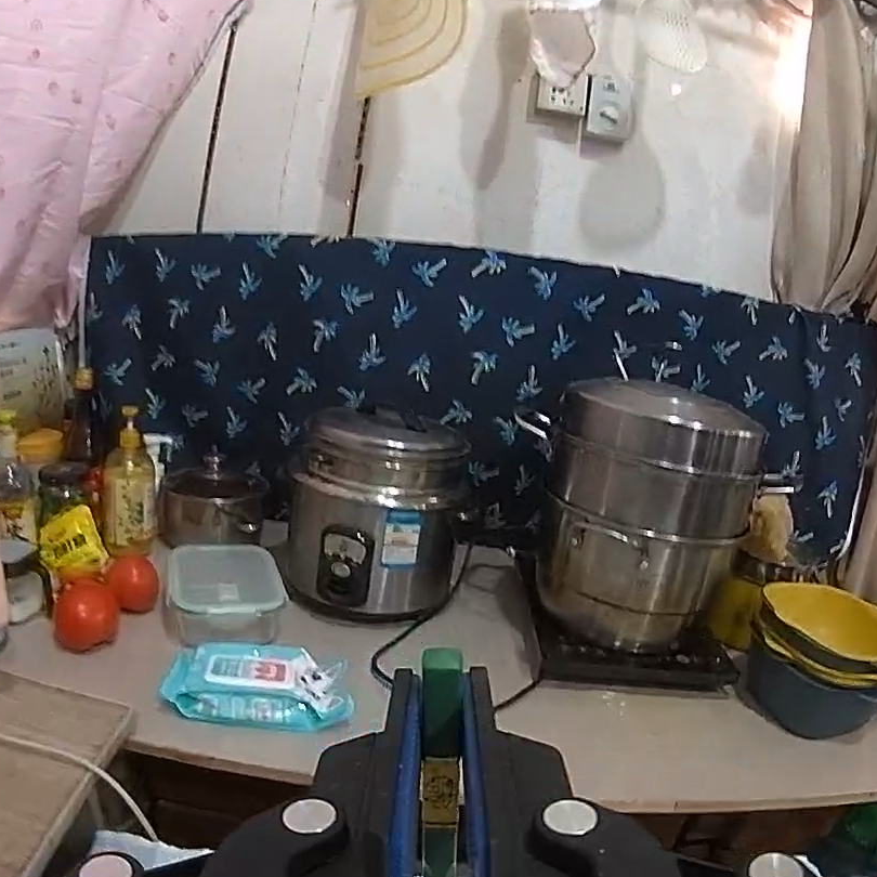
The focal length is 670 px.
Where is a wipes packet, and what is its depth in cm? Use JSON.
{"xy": [256, 683], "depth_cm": 65.5}
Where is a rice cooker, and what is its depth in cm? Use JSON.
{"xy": [380, 526], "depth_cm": 84.5}
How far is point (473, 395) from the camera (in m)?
1.088
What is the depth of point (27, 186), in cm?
74.7
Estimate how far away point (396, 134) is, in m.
1.054
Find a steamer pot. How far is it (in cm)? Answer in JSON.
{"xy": [648, 514], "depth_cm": 76.7}
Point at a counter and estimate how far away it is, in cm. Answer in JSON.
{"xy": [656, 764], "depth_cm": 67.7}
